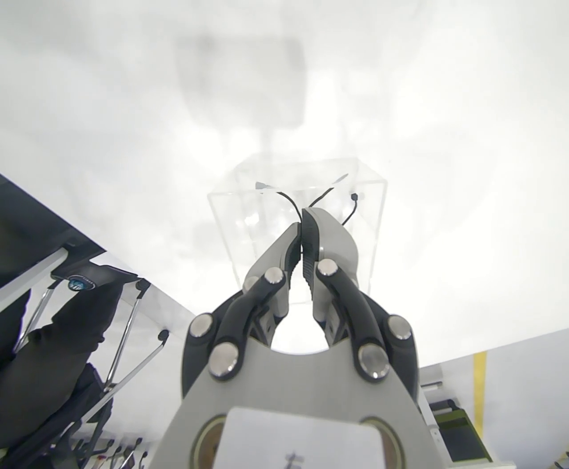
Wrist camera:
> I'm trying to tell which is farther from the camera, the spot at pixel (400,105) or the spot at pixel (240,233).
The spot at pixel (240,233).
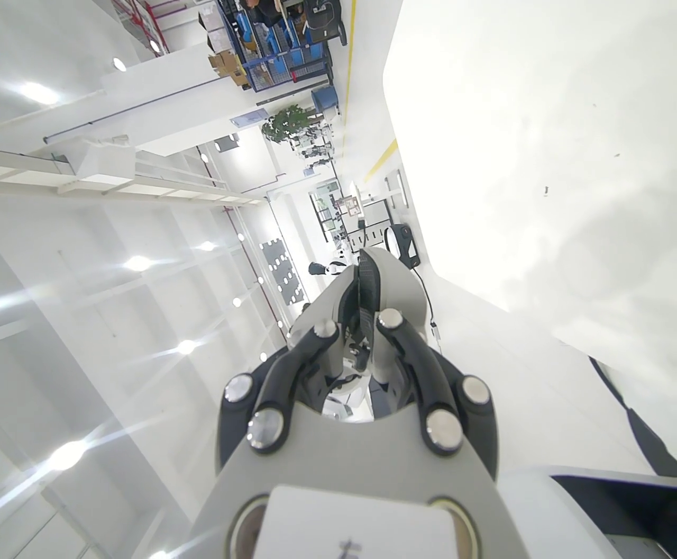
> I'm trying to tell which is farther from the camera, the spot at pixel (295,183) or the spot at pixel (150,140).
The spot at pixel (295,183).
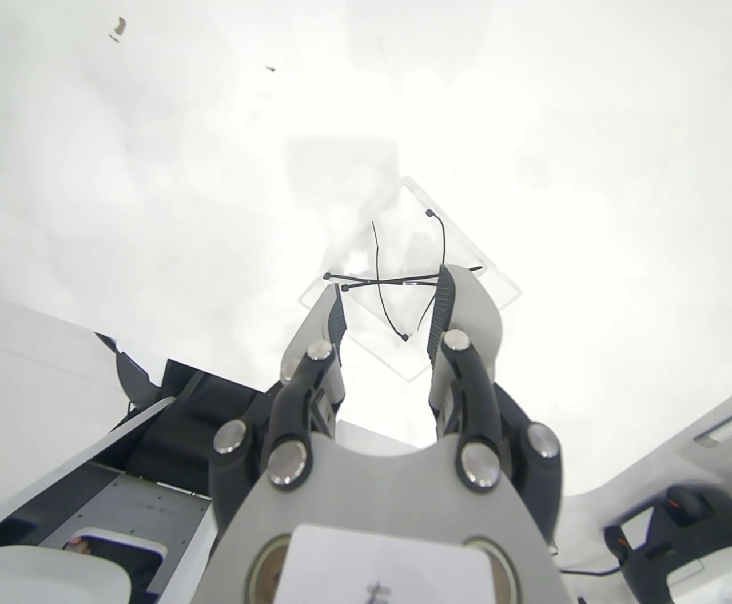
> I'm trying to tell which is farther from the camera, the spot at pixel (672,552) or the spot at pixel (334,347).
The spot at pixel (672,552).
